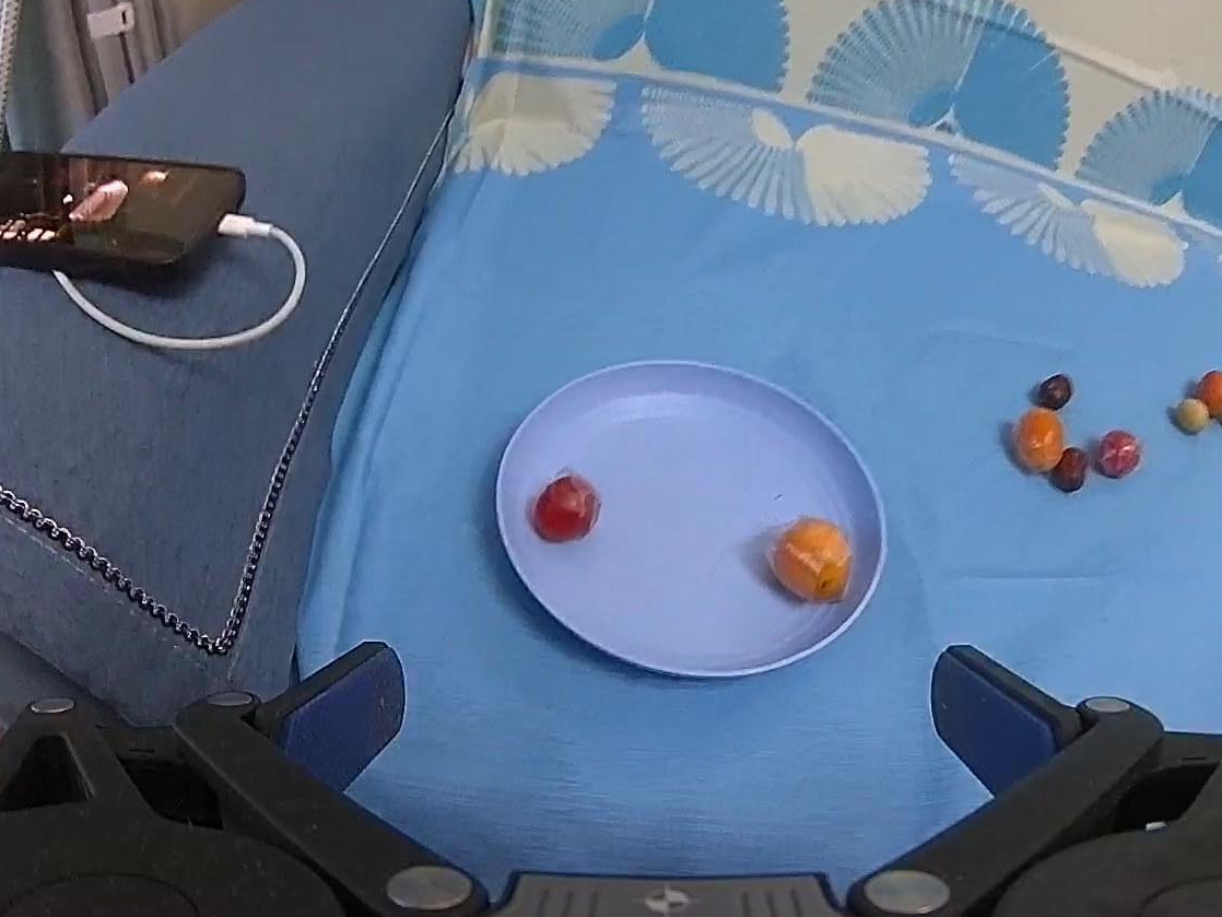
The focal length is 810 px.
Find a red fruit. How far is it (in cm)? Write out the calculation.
Pixel: (565, 508)
Endpoints: (539, 537), (591, 485)
Apparent size = √((591 − 539)² + (537 − 485)²) = 74 px
Physical size ≈ 3.6 cm
Depth = focal length × physical size / apparent size = 810 × 3.6 / 74 = 39.4 cm
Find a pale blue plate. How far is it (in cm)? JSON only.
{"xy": [697, 425], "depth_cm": 46.5}
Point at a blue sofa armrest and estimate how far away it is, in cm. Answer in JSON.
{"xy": [184, 293], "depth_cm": 28.6}
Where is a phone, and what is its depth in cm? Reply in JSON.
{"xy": [84, 210], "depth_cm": 27.1}
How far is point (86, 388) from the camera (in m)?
0.244
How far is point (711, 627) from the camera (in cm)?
38.5
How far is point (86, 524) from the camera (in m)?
0.226
